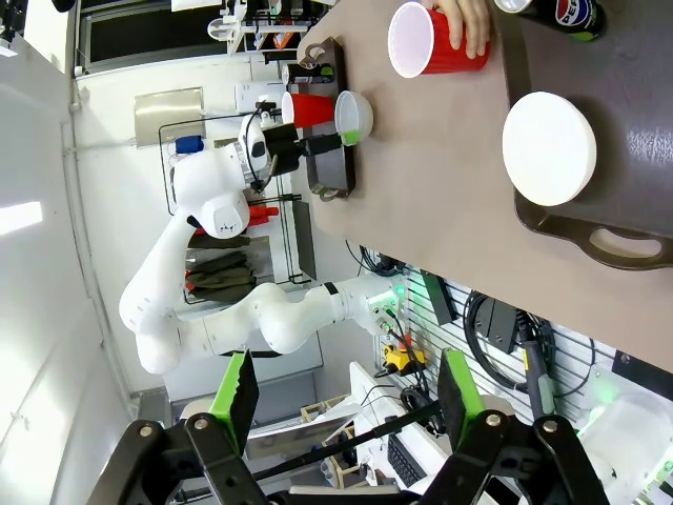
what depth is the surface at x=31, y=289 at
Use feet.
About 8.2 ft.

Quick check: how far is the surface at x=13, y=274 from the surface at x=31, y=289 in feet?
About 1.0 ft.

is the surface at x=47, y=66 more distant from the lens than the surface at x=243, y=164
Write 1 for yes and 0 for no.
1

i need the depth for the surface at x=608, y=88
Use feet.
About 0.9 ft.

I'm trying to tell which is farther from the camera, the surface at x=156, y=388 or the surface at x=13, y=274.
The surface at x=156, y=388.

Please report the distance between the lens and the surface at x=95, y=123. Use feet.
About 11.4 ft.

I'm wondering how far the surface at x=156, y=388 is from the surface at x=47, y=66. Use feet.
About 13.4 ft.

